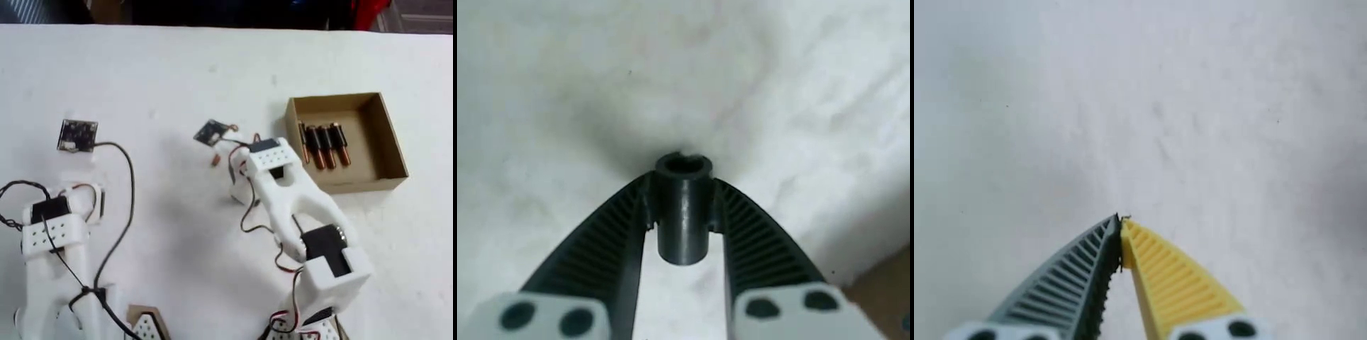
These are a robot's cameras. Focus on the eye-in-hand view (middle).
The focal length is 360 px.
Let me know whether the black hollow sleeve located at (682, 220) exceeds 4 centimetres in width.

no

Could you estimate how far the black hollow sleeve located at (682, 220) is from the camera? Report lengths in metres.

approximately 0.128 metres

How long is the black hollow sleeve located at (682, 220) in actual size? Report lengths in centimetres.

approximately 4.1 centimetres

